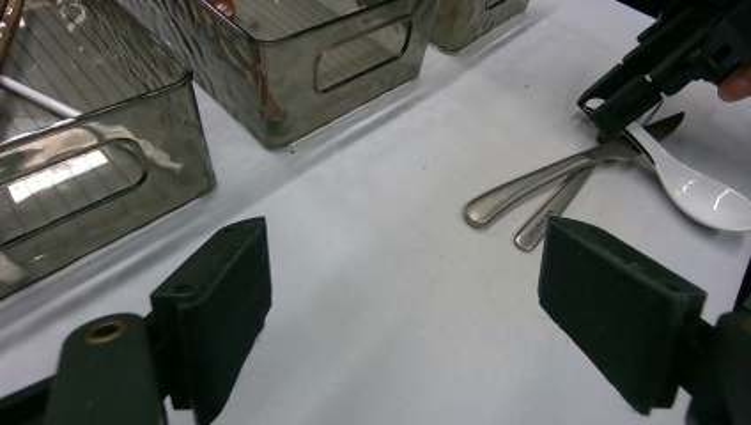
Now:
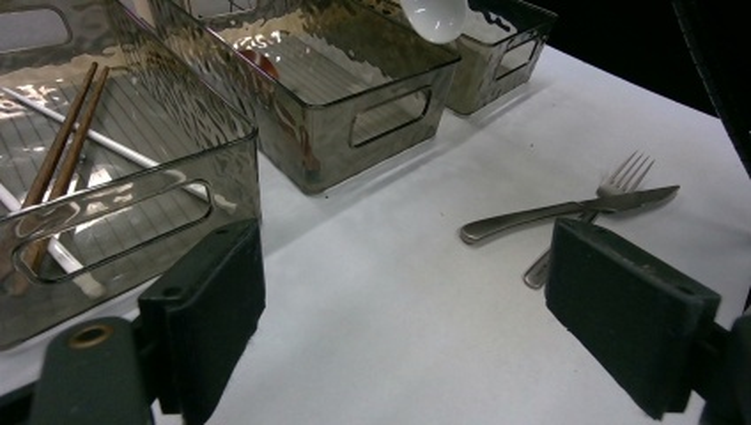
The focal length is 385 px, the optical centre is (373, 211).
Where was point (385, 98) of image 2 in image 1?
[356, 30]
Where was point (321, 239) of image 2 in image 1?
[286, 202]
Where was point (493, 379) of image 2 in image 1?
[478, 355]
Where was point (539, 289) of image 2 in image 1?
[531, 253]
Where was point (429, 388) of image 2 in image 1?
[407, 369]
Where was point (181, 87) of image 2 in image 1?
[105, 20]
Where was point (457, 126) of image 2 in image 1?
[444, 65]
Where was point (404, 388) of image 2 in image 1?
[380, 370]
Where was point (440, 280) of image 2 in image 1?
[421, 245]
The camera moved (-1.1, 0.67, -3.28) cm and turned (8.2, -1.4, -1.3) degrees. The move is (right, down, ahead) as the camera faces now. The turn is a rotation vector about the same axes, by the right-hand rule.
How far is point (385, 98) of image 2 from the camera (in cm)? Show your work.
Match in image 1: (356, 30)
Lens distortion: small
Without the rotation = (356, 30) rotated by (-8.2, 1.4, 1.3) degrees = (369, 93)
Shift in x = 369 - 385 = -16 px
Pixels from centre = 369 - 373 = -4 px
Depth = (focal length × move right - pixels from centre × move ahead) / shift = (385 × (-1.1) - (-4) × (-3.28)) / (-16) = (-423.5 - 13.12) / (-16) = -436.62 / (-16) = 27.3 cm
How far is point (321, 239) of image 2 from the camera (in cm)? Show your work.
Match in image 1: (286, 202)
Lens distortion: small
Without the rotation = (286, 202) rotated by (-8.2, 1.4, 1.3) degrees = (295, 255)
Shift in x = 295 - 321 = -26 px
Pixels from centre = 295 - 373 = -78 px
Depth = (focal length × move right - pixels from centre × move ahead) / shift = (385 × (-1.1) - (-78) × (-3.28)) / (-26) = (-423.5 - 255.84) / (-26) = -679.34 / (-26) = 26.1 cm
